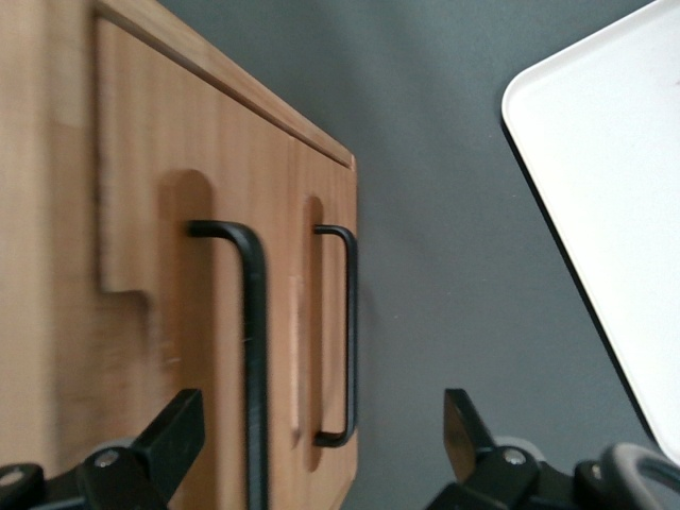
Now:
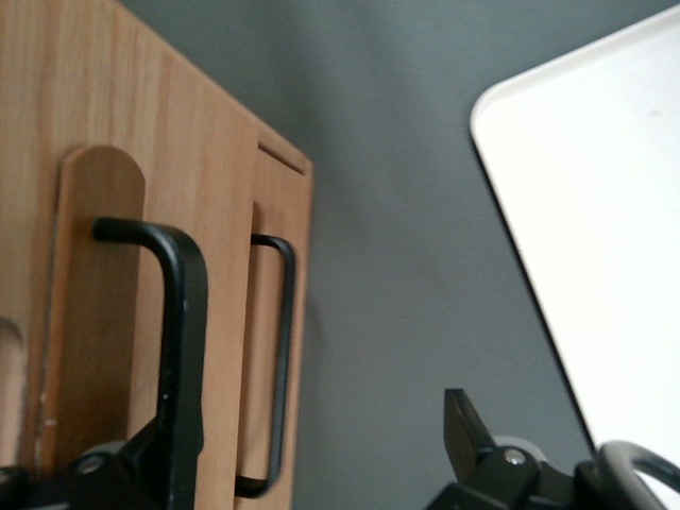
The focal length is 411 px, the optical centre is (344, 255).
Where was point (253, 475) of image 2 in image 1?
[330, 430]
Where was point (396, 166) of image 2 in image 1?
[434, 153]
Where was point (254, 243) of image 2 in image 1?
[318, 233]
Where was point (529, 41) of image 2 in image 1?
[553, 26]
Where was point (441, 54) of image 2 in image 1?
[469, 46]
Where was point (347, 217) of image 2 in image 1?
[391, 203]
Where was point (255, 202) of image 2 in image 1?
[315, 196]
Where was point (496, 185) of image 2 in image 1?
[529, 163]
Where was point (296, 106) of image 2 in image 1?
[337, 106]
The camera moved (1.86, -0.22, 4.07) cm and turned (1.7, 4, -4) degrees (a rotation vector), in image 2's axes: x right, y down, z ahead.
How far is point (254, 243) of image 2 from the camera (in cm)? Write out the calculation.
Same point in image 1: (318, 233)
Lens distortion: small
With the camera's turn undone = (318, 233) rotated by (-1.7, -4, 4) degrees = (290, 242)
Parallax in x = 290 - 254 = 36 px
Pixels from centre = 290 - 344 = -54 px
Depth = (focal length × move right - pixels from centre × move ahead) / parallax = (411 × 1.86 - (-54) × 4.07) / 36 = (764.46 - (-219.78)) / 36 = 984.24 / 36 = 27.3 cm
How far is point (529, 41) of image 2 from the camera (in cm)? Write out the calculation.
Same point in image 1: (553, 26)
Lens distortion: small
With the camera's turn undone = (553, 26) rotated by (-1.7, -4, 4) degrees = (529, 62)
Parallax in y = 62 - 41 = 21 px
Pixels from centre = 62 - 255 = -193 px
Depth = (focal length × move down - pixels from centre × move ahead) / parallax = (411 × (-0.22) - (-193) × 4.07) / 21 = (-90.42 - (-785.51)) / 21 = 695.09 / 21 = 33.1 cm
